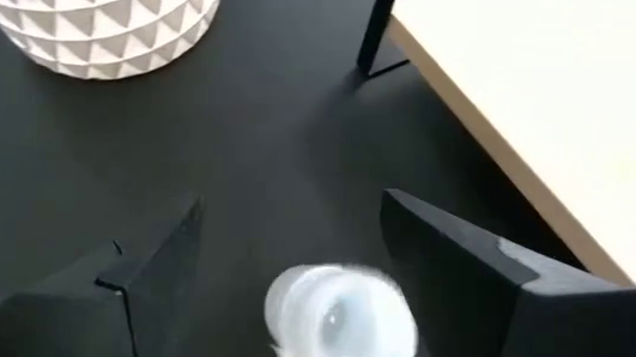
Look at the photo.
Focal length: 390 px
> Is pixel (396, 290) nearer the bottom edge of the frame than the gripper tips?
Yes.
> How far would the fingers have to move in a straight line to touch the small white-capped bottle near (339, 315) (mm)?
61 mm in a straight line.
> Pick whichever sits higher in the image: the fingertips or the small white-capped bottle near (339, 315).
The fingertips are higher in the image.
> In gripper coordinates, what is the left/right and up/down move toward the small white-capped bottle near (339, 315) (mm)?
Go 18 mm right and 55 mm down.
